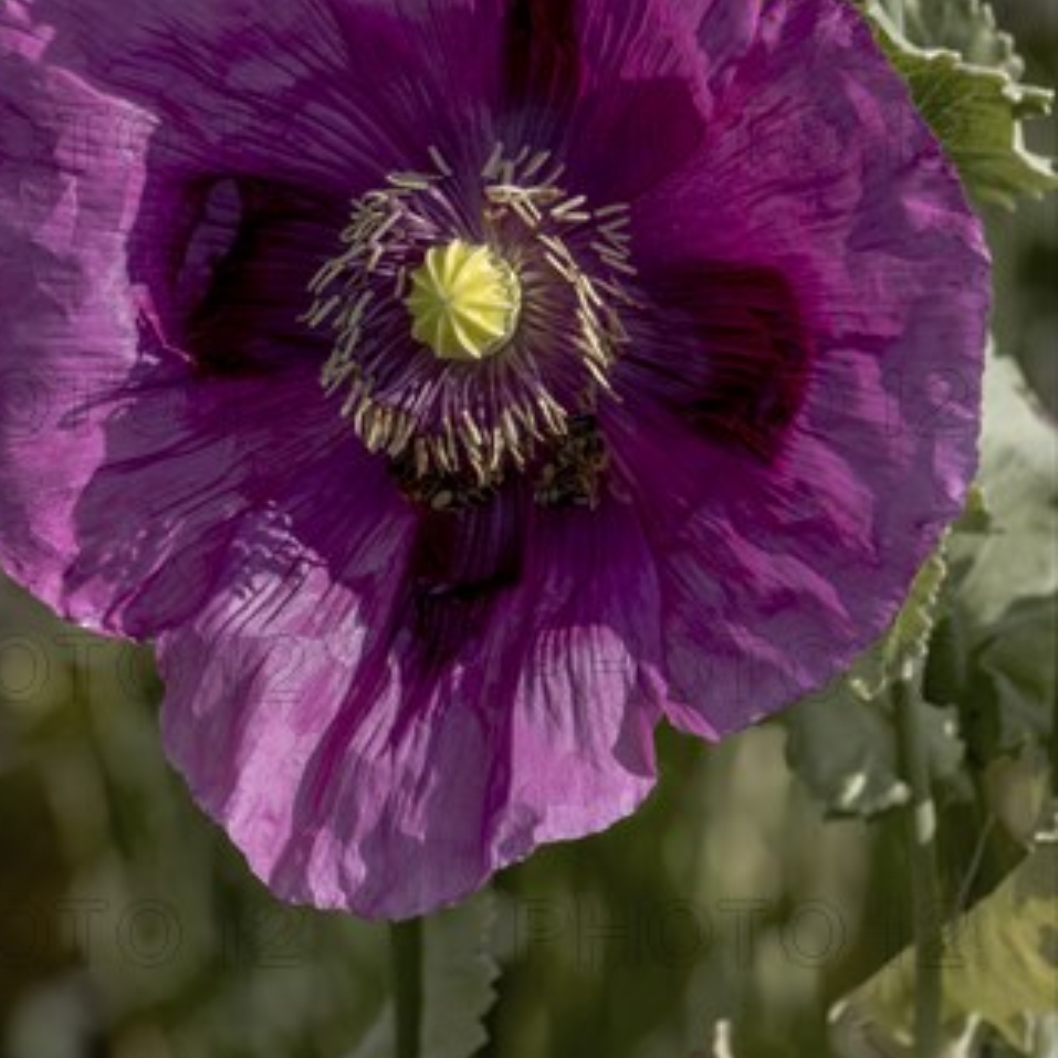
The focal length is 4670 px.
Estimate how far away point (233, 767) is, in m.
0.409
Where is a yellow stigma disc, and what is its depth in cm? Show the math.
Location: (462, 300)
Opposite edges: (456, 240), (469, 359)
Size in the image = √((469 - 456)² + (359 - 240)²) = 120 px
Physical size ≈ 1.1 cm
Depth = focal length × physical size / size in the image = 4670 × 1.1 / 120 = 42.8 cm
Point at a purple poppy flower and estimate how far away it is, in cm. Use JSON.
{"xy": [456, 316], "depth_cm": 41.0}
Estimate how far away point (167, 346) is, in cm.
42.0
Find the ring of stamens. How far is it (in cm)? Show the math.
Location: (515, 373)
Opposite edges: (465, 502), (499, 147)
Size in the image = √((499 - 465)² + (502 - 147)²) = 357 px
Physical size ≈ 3.3 cm
Depth = focal length × physical size / size in the image = 4670 × 3.3 / 357 = 43.2 cm
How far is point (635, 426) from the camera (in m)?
0.423
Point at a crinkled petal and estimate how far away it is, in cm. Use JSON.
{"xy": [800, 369], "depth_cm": 40.5}
